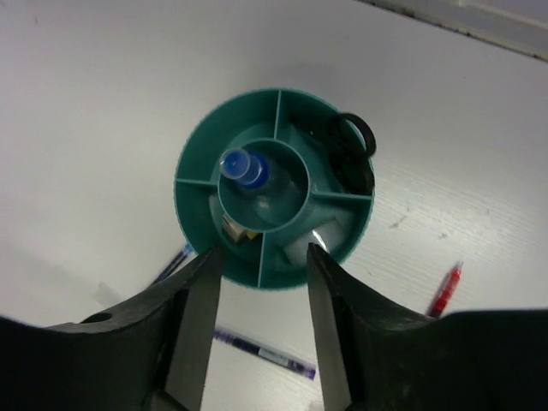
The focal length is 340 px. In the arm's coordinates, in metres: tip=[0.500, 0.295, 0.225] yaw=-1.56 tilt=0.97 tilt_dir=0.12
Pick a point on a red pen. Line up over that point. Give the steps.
Red pen: pixel (449, 282)
Spot straight below the gripper: (293, 245)
Offset right in the picture: about 0.136 m
Offset up in the picture: about -0.036 m
Picture right, in the arm's axes = (cos(yaw), sin(yaw)) = (cos(-1.56), sin(-1.56)) = (0.011, -1.000)
Picture up, in the arm's axes = (-sin(yaw), cos(yaw)) = (1.000, 0.011)
Move = offset right * picture right + offset up * picture up = 0.136 * (0.011, -1.000) + (-0.036) * (1.000, 0.011) = (-0.035, -0.136) m
Target = tip + move = (0.500, 0.295) + (-0.035, -0.136) = (0.465, 0.159) m
Length of the move = sqrt((-0.035)^2 + (-0.136)^2) = 0.140 m
Lined up to begin with (within 0.02 m)? 0.140 >= 0.02, so no
